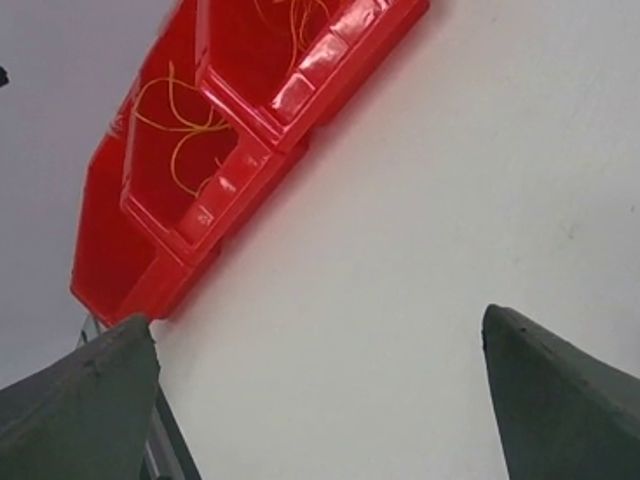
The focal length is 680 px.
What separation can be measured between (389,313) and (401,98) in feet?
0.380

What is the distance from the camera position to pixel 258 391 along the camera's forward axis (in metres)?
0.397

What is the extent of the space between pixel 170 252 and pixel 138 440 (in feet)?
1.131

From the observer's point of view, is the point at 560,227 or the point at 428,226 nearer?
the point at 560,227

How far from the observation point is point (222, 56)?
39.6cm

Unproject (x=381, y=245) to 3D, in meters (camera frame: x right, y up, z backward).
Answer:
(0.030, -0.003, -0.333)

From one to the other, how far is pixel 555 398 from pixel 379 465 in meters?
0.198

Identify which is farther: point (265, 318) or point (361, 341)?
point (265, 318)

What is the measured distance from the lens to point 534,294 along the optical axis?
0.798 ft

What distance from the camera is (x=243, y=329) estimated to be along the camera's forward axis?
1.429ft

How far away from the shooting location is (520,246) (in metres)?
0.256

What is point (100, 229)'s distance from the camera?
1.869ft

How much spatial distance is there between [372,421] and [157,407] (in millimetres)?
275

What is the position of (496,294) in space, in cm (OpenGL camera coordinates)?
(6.7, -2.1, -25.9)

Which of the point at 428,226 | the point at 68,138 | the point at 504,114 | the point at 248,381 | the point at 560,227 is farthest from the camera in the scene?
the point at 68,138

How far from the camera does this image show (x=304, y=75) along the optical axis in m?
0.365

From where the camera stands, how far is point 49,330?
77.3 cm

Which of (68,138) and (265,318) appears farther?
(68,138)

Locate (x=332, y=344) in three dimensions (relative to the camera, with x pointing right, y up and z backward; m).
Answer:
(0.006, -0.053, -0.344)

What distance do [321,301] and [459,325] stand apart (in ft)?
0.360

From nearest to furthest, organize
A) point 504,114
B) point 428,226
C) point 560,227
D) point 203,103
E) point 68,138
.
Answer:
1. point 560,227
2. point 504,114
3. point 428,226
4. point 203,103
5. point 68,138

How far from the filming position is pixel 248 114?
38.7 cm

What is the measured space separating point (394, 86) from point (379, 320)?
5.06 inches
